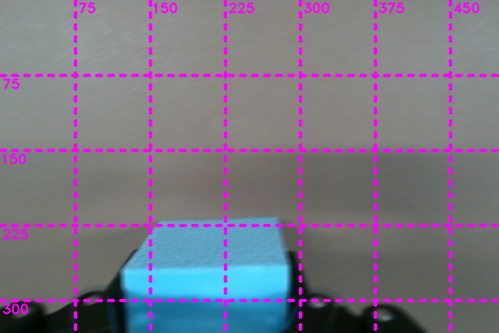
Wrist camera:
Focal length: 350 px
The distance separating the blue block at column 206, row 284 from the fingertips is 4.3 cm.
